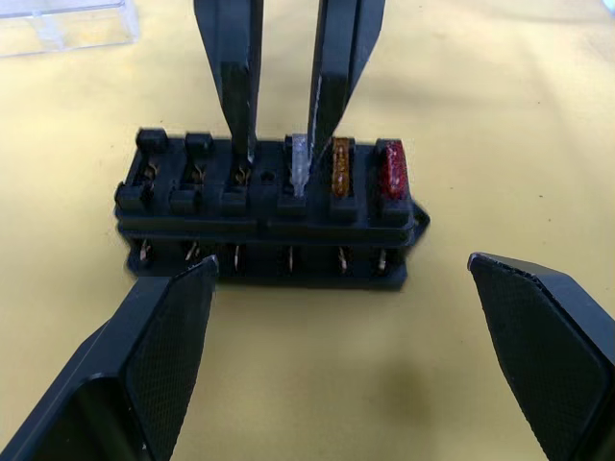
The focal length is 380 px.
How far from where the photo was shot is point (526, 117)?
7.09 inches

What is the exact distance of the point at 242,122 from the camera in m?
0.117

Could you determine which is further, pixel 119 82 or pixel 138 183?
pixel 119 82

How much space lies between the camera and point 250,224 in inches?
4.50

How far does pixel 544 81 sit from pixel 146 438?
234 mm

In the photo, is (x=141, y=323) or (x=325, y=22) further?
(x=325, y=22)

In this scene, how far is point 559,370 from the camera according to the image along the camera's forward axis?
66mm

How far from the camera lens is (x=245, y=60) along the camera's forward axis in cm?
10.4

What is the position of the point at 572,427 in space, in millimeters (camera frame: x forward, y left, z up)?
(64, -45, -33)

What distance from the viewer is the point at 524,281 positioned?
0.247 feet

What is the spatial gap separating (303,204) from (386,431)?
2.68 inches

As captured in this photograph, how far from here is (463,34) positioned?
22.6cm

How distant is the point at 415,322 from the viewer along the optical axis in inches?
4.82

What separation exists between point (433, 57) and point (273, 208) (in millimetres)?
154

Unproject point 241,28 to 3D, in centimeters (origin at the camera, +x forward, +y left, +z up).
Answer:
(10.0, 1.7, 5.4)

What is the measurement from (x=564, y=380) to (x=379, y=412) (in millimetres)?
54

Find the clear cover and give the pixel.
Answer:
[61, 20]

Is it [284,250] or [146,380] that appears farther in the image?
[284,250]
